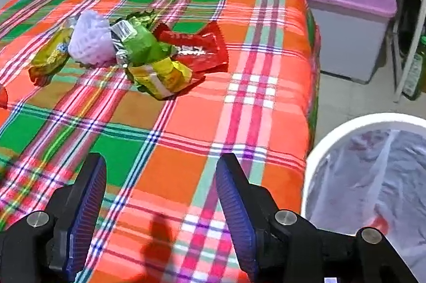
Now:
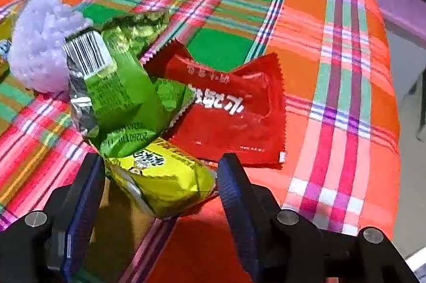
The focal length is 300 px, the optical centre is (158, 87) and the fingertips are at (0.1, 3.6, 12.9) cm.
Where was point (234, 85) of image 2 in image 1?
[196, 39]
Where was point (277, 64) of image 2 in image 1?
[219, 30]
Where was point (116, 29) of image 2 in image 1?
[133, 17]
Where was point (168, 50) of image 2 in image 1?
[160, 28]
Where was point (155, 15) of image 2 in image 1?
[149, 10]
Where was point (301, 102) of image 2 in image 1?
[235, 45]
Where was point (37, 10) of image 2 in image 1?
[85, 18]
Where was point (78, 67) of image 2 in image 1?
[118, 36]
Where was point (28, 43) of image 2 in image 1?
[84, 33]
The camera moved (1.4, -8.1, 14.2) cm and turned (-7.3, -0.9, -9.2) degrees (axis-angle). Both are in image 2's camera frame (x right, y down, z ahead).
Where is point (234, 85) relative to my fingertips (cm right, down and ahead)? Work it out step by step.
Match in image 1: (196, 39)
Lens distortion: small
With the camera's turn undone = (196, 39) rotated by (7.3, 0.9, 9.2) degrees = (212, 6)
Disparity in y = 6 - 85 = -79 px
Pixels from centre = 6 - 87 = -81 px
Depth = (focal length * move down - pixels from centre * move ahead) / disparity = (300 * (-8.1) - (-81) * 14.2) / (-79) = (-2430 - (-1150.2)) / (-79) = -1279.8 / (-79) = 16.2 cm
Right of the camera = (x - centre x) * depth / focal length = (234 - 158) * 16.2 / 300 = 4.1 cm
Down from the camera = (y - centre y) * depth / focal length = (85 - 87) * 16.2 / 300 = -0.1 cm
From the fingertips = (right, down, depth) - fingertips = (4.1, -0.1, 16.2) - (0.1, 3.6, 12.9) = (4.0, -3.7, 3.3) cm
Would the fingertips close on that exact spot? no
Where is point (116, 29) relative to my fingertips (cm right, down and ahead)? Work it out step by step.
Match in image 1: (133, 17)
Lens distortion: small
With the camera's turn undone = (133, 17) rotated by (7.3, 0.9, 9.2) degrees = (152, -27)
Disparity in y = -27 - 29 = -56 px
Pixels from centre = -27 - 87 = -114 px
Depth = (focal length * move down - pixels from centre * move ahead) / disparity = (300 * (-8.1) - (-114) * 14.2) / (-56) = (-2430 - (-1618.8)) / (-56) = -811.2 / (-56) = 14.5 cm
Right of the camera = (x - centre x) * depth / focal length = (116 - 158) * 14.5 / 300 = -2.0 cm
Down from the camera = (y - centre y) * depth / focal length = (29 - 87) * 14.5 / 300 = -2.8 cm
From the fingertips = (right, down, depth) - fingertips = (-2.0, -2.8, 14.5) - (0.1, 3.6, 12.9) = (-2.1, -6.4, 1.6) cm
Would the fingertips close on that exact spot? no
